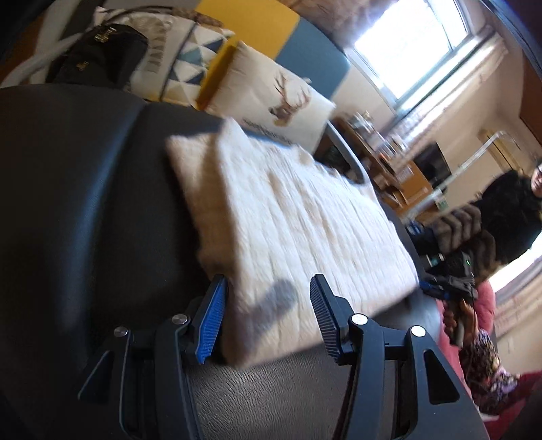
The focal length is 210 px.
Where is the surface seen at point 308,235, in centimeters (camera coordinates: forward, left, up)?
(18.7, -3.7, -0.9)

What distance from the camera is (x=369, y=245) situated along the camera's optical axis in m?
0.255

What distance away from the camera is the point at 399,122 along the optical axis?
127.5 cm

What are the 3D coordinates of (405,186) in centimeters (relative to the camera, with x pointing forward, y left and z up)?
(182.4, -146.3, 41.1)

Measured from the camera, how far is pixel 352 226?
249 millimetres

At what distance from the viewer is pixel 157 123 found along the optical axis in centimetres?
21.0

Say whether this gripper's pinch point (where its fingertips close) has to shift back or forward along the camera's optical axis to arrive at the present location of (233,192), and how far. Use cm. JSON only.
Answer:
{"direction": "forward", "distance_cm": 2.4}

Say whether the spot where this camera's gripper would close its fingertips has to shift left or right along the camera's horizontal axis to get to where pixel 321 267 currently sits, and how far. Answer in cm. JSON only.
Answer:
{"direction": "right", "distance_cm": 4.7}

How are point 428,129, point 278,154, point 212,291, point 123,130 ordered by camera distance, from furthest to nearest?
point 428,129, point 278,154, point 123,130, point 212,291

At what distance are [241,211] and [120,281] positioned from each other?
3.92 inches

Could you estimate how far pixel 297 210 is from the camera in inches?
7.83

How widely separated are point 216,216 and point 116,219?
8.0cm

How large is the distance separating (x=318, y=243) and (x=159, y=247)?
0.450 ft

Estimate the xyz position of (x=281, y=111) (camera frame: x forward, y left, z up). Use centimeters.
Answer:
(67.0, -5.2, 41.0)

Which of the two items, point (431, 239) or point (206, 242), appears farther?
point (431, 239)

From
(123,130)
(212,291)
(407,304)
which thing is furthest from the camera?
(407,304)

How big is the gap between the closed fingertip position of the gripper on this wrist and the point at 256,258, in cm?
1.5

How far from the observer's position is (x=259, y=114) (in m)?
0.651

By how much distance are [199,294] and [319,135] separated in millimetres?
873

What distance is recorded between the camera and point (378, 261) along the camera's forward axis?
9.73 inches

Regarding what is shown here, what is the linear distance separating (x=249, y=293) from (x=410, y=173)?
4.677ft

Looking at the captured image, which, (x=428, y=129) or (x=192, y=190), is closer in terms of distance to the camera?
(x=192, y=190)

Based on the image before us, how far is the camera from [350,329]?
0.075 m

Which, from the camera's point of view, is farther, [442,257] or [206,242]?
[442,257]

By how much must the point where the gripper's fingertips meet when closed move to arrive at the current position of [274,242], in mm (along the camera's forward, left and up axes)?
(25, -6, 22)

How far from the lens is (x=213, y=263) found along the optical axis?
0.444 ft

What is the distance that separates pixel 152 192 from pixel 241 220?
0.087 metres
